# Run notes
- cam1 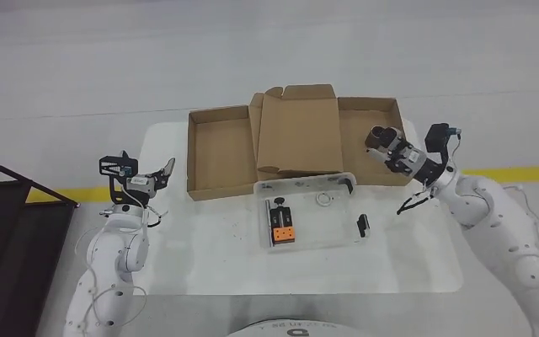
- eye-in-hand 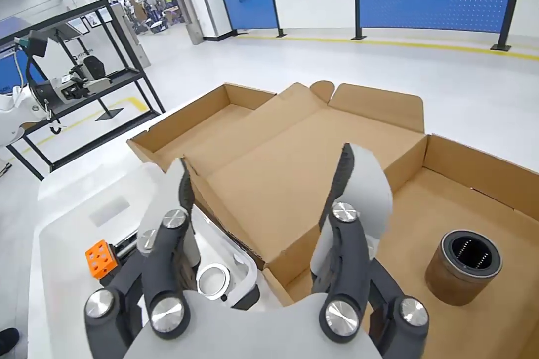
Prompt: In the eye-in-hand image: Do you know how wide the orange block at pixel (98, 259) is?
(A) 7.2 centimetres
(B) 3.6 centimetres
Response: (B)

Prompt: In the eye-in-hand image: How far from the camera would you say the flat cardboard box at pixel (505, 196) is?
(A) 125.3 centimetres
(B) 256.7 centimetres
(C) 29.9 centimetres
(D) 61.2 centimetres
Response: (C)

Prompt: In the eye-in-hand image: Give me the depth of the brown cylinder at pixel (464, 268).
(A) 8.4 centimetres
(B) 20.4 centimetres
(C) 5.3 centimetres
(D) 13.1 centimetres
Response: (B)

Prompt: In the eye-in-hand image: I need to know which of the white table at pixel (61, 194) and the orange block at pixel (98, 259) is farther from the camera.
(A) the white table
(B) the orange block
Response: (A)

